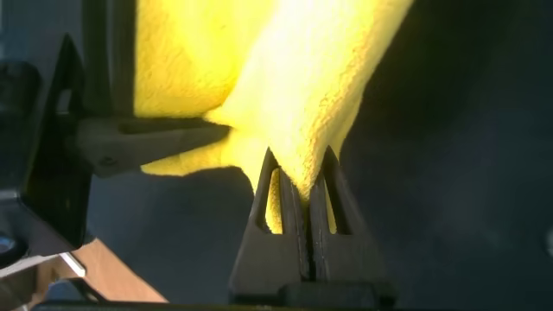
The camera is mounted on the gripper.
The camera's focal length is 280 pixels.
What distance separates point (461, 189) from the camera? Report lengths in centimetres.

It's roughly 17.1 cm from the lens.

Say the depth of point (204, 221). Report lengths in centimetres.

Close to 27.7 cm.

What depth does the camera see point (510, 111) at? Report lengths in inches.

Around 6.1 in.

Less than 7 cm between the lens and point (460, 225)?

No.

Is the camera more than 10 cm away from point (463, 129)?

Yes.

